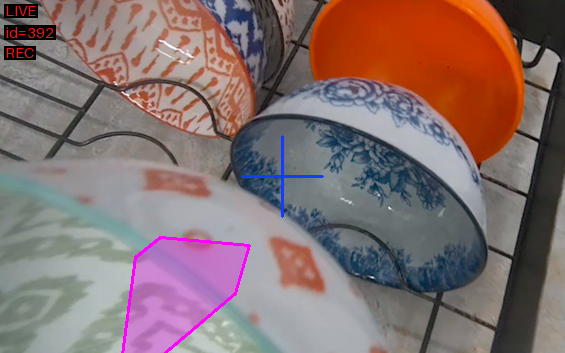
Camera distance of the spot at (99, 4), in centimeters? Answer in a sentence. The camera is separated from the spot at (99, 4) by 28.7 cm.
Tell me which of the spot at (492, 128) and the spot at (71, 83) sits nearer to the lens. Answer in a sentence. Weighing the spot at (492, 128) against the spot at (71, 83) for camera distance, the nearer is the spot at (492, 128).
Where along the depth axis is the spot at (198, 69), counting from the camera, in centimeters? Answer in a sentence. The picture puts the spot at (198, 69) at a depth of 30.6 cm.
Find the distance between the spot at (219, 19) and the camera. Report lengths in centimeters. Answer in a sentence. From the look of it, the spot at (219, 19) is 21.3 cm from the camera.
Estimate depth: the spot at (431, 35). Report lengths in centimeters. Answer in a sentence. The spot at (431, 35) is at a depth of 22.1 cm.
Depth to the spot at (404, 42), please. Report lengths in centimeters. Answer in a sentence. Along the camera's viewing axis, the spot at (404, 42) is 23.3 cm out.
